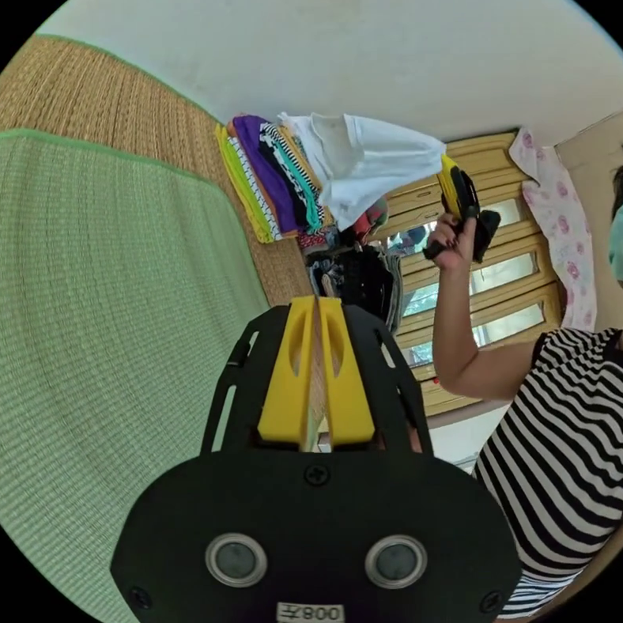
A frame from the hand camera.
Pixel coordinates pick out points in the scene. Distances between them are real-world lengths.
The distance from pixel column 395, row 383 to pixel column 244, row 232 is 0.51 metres.
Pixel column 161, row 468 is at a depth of 0.17 metres.
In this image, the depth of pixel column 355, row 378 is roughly 0.08 metres.
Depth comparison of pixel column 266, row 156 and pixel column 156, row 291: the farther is pixel column 266, row 156.
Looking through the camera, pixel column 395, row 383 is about 0.07 metres away.
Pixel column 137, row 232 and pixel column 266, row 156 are 0.40 metres apart.
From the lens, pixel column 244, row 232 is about 0.50 metres away.
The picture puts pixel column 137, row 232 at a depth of 0.23 metres.
